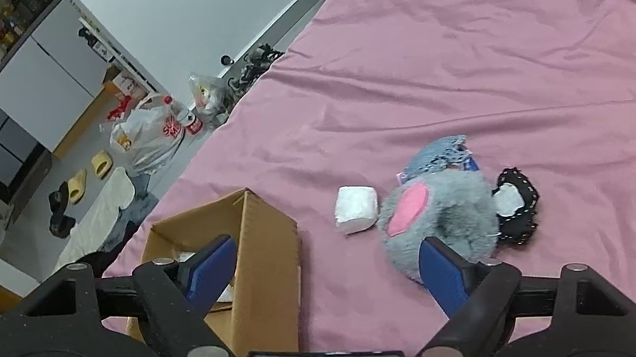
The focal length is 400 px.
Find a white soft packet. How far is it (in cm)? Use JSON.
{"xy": [356, 209], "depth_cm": 38.0}
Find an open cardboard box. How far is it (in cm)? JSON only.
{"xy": [270, 264], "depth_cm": 34.5}
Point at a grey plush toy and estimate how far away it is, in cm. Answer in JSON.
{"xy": [443, 216], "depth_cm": 27.8}
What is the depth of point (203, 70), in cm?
153.9
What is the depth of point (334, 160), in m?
0.460
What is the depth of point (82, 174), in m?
1.864
